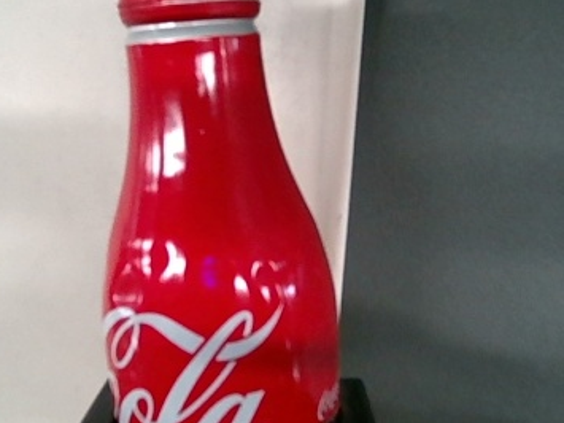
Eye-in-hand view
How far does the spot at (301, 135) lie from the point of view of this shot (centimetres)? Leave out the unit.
19.6
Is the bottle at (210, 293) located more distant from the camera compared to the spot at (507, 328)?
No
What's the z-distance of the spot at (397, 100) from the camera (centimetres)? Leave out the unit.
19.3
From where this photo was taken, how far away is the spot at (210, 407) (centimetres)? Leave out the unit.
11.4
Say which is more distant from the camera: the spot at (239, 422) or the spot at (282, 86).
spot at (282, 86)
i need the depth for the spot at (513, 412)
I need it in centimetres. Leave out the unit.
20.6
